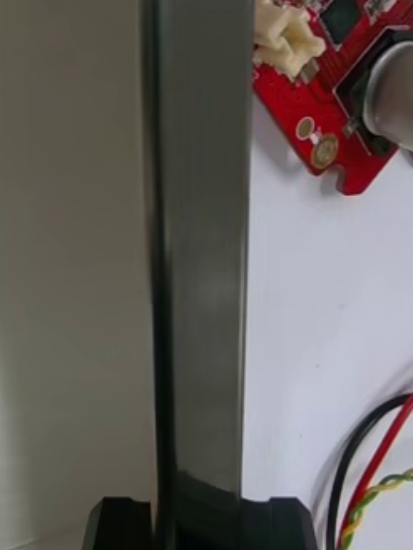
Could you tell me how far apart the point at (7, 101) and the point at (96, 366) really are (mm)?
roughly 53 mm
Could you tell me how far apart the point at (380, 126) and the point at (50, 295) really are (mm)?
roughly 73 mm
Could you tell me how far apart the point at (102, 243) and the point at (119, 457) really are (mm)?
roughly 48 mm
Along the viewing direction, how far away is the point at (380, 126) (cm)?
The depth is 13.2 cm.
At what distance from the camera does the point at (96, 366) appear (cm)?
About 12.7 cm.
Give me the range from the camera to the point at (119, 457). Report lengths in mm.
It's roughly 139 mm from the lens.
